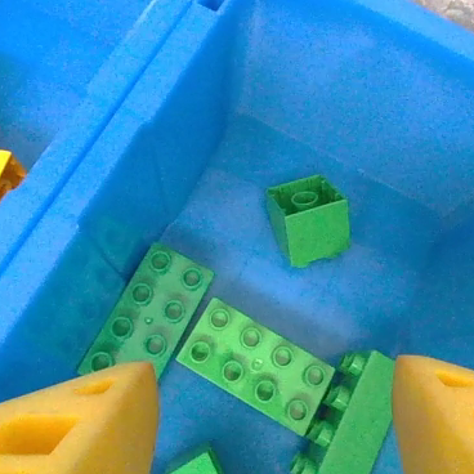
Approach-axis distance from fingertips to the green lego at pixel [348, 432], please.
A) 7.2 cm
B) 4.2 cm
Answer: A)
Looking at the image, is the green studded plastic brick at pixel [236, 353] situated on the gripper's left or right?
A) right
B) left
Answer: B)
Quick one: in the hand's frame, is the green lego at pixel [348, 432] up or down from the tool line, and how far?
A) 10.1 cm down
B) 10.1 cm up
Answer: A)
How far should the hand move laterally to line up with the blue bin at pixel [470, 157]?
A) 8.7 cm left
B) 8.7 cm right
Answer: B)
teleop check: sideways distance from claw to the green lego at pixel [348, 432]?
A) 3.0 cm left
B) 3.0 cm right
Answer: B)
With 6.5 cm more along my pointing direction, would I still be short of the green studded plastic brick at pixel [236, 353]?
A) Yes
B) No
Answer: A)
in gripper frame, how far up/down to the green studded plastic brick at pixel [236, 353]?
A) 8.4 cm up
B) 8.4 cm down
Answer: B)
